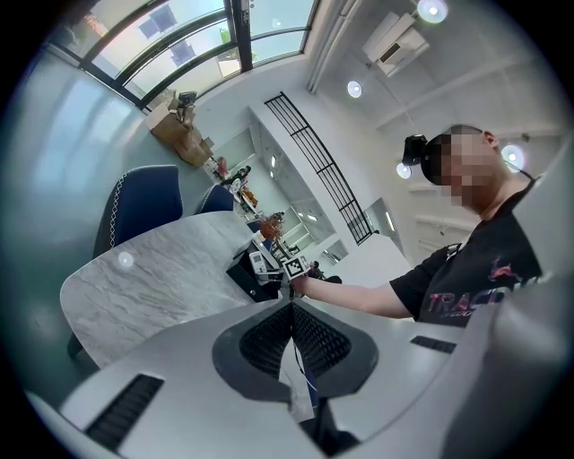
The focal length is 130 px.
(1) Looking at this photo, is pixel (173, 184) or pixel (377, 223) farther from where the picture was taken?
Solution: Pixel (377, 223).
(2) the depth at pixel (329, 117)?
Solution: 3.6 m.
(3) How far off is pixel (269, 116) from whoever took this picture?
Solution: 3.5 m.
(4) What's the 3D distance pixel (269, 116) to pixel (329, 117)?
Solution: 2.0 m.
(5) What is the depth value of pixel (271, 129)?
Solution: 3.7 m.
